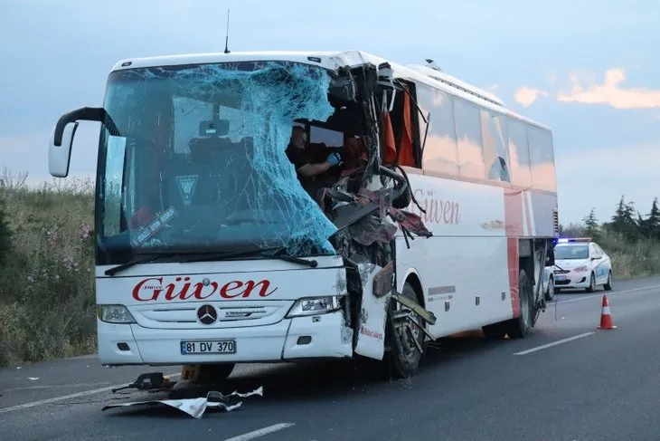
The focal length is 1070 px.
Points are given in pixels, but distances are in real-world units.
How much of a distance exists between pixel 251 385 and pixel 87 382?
7.39 ft

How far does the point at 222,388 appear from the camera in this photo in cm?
1151

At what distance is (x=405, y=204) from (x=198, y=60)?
2.69 m

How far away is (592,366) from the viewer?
1302cm

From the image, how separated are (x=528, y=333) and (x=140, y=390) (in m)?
8.56

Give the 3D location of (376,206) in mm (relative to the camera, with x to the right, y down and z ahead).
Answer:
(466, -145, 10703)

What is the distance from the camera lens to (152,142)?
33.0 ft

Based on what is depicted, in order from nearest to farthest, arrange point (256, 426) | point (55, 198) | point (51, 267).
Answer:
point (256, 426) < point (51, 267) < point (55, 198)

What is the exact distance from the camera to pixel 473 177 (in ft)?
48.0

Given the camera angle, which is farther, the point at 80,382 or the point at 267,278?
the point at 80,382

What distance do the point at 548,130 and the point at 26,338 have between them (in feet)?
33.1

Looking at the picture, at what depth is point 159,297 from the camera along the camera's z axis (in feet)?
32.5

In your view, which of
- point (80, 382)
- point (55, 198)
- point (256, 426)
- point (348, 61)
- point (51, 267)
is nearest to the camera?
point (256, 426)

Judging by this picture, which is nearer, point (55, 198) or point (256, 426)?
point (256, 426)

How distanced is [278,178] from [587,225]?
5241 cm

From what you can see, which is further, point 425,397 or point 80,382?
point 80,382

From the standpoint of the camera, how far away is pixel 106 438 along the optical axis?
27.7 feet

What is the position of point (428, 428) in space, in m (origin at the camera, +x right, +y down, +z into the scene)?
(0.80, 1.71, 8.77)

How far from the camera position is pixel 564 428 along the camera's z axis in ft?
28.8

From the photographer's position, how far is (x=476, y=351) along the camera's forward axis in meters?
15.4

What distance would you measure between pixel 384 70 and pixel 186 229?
102 inches

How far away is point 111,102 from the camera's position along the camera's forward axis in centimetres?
1023

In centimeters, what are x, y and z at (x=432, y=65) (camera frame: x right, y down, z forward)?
(156, -235, 1625)
